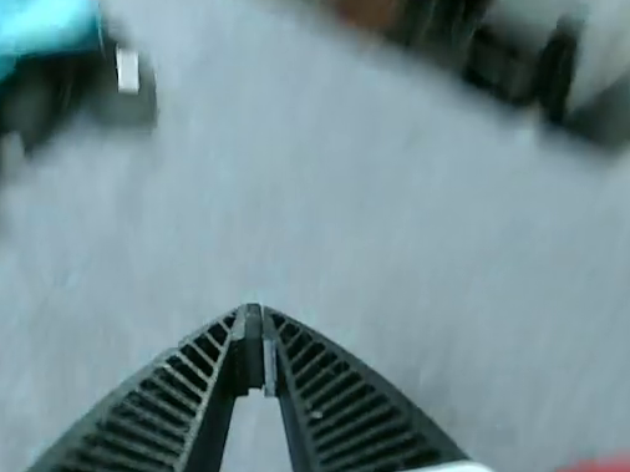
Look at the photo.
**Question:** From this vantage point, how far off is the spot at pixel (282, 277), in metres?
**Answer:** about 0.375 m

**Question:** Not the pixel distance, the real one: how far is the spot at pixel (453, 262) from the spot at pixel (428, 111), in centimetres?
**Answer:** about 12.3 cm

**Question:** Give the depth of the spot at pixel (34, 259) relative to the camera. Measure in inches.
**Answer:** about 13.3 in

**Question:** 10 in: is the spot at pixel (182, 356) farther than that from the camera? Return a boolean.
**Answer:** false

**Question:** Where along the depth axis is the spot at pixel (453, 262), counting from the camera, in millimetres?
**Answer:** about 409 mm

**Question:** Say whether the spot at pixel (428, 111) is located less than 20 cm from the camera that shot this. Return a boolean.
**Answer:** false

